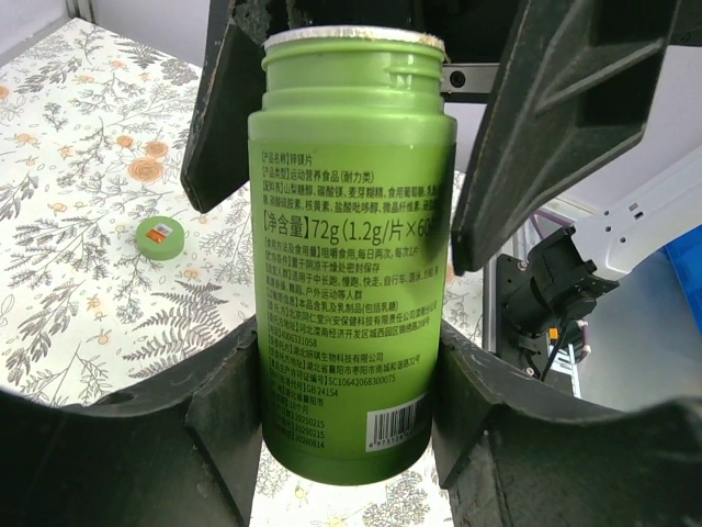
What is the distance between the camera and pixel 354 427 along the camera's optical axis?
10.0 centimetres

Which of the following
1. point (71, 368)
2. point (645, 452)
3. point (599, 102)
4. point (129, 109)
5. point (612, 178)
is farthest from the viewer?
point (612, 178)

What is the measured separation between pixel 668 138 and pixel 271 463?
2.480 feet

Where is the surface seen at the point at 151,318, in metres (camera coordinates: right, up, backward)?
(-0.202, -0.052, -0.429)

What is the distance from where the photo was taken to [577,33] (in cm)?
8.9

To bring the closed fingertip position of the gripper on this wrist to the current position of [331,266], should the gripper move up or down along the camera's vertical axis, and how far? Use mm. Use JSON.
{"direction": "up", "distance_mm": 20}

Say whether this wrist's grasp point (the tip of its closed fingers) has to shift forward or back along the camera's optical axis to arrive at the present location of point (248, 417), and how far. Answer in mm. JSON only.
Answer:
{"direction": "back", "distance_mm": 40}

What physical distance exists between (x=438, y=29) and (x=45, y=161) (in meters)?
0.519

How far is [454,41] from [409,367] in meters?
0.120

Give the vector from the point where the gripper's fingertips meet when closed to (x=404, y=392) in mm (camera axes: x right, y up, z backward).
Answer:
(14, -11, 47)

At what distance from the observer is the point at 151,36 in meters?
0.698

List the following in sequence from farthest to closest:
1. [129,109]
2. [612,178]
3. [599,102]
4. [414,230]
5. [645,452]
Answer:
[612,178] > [129,109] > [599,102] > [414,230] > [645,452]

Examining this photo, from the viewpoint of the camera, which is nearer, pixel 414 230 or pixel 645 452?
pixel 645 452

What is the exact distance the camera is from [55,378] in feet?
1.223

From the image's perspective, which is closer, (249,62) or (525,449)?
(525,449)

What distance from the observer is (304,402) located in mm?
100

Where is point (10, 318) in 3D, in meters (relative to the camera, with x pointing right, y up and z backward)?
(-0.315, -0.047, -0.389)

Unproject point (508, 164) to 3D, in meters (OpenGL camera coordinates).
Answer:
(0.029, 0.020, -0.081)

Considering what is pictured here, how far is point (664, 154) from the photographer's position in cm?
70.0

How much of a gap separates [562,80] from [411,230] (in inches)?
1.81

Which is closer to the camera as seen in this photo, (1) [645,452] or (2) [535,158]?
(1) [645,452]

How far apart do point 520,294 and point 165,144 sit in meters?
0.505

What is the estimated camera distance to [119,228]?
475mm

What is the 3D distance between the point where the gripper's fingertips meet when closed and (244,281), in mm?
357

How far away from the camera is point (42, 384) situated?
0.367m

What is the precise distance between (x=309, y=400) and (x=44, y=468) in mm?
61

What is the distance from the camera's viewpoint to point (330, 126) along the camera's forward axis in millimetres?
81
